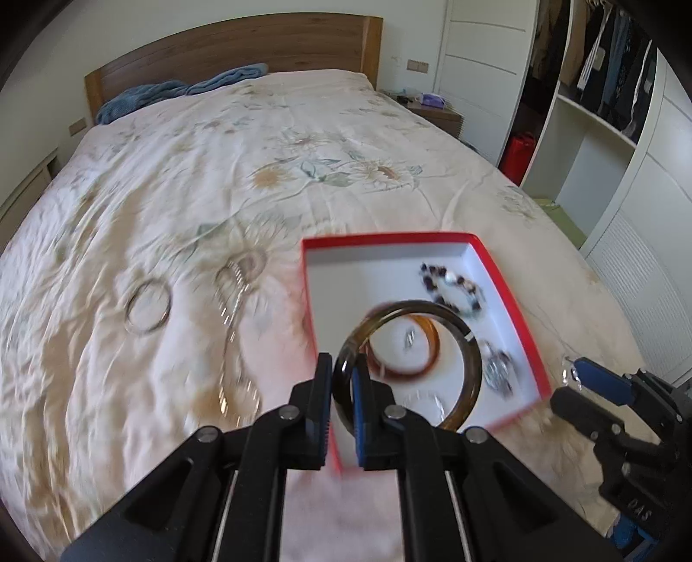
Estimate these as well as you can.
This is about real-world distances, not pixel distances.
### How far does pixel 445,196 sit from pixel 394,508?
407 millimetres

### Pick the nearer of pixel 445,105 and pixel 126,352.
pixel 126,352

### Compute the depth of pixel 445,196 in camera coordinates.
378 millimetres

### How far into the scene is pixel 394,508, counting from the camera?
147 millimetres

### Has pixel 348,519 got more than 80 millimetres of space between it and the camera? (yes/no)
yes

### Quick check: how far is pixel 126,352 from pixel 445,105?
2058 millimetres

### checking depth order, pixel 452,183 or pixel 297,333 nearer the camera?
pixel 297,333

